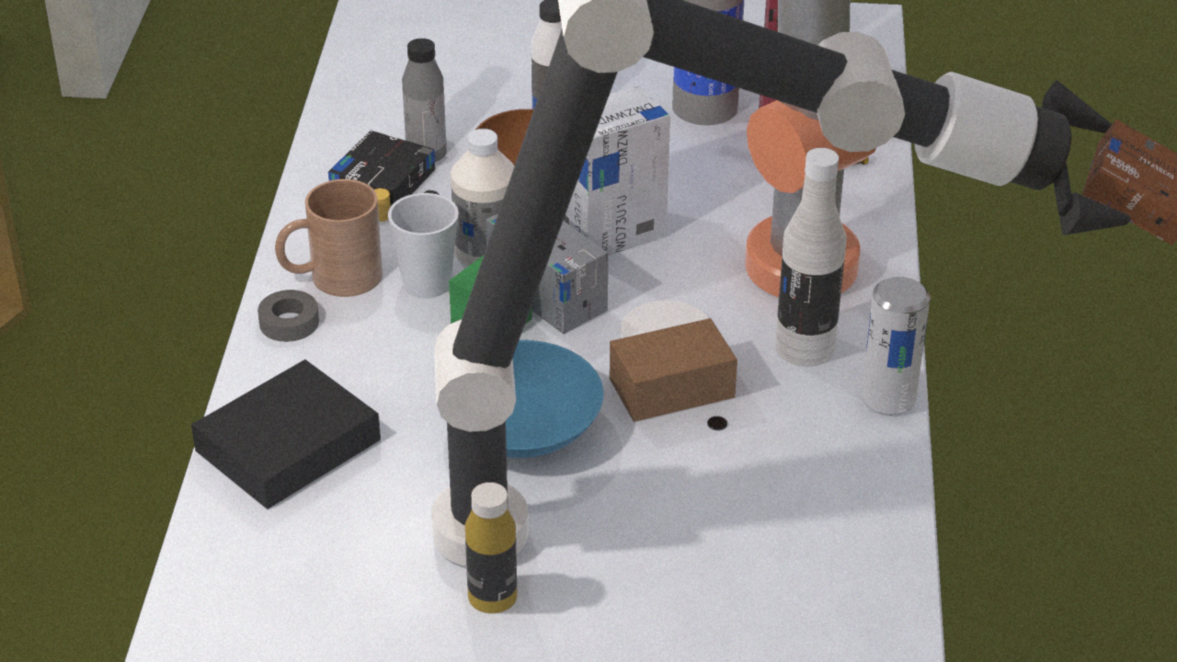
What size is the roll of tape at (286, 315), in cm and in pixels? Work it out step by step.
Real size ~ 5.9 cm
Edges: (258, 318), (317, 312)
Size in pixels = sqrt((317 - 258)**2 + (318 - 312)**2) = 59 px
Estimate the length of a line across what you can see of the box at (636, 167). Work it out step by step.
Real size ~ 16.7 cm
Edges: (606, 251), (659, 105)
Size in pixels = sqrt((659 - 606)**2 + (251 - 105)**2) = 155 px
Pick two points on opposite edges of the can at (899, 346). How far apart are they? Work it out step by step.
Real size ~ 5.1 cm
Edges: (867, 342), (922, 349)
Size in pixels = sqrt((922 - 867)**2 + (349 - 342)**2) = 55 px
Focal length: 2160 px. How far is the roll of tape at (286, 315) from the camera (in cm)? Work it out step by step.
Depth = focal length * real size / size in pixels = 2160 * 5.9 / 59 = 216.0 cm
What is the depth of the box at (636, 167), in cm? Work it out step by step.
Depth = focal length * real size / size in pixels = 2160 * 16.7 / 155 = 232.7 cm
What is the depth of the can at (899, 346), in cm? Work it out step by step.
Depth = focal length * real size / size in pixels = 2160 * 5.1 / 55 = 200.3 cm
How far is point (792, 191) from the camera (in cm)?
212.5
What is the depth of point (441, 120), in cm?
237.2
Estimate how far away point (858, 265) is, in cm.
222.8
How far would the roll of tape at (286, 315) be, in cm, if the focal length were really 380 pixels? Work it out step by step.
Depth = focal length * real size / size in pixels = 380 * 5.9 / 59 = 38.0 cm
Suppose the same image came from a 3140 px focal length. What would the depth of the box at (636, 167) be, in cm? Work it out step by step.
Depth = focal length * real size / size in pixels = 3140 * 16.7 / 155 = 338.3 cm
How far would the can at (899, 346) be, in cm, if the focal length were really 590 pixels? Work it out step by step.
Depth = focal length * real size / size in pixels = 590 * 5.1 / 55 = 54.7 cm
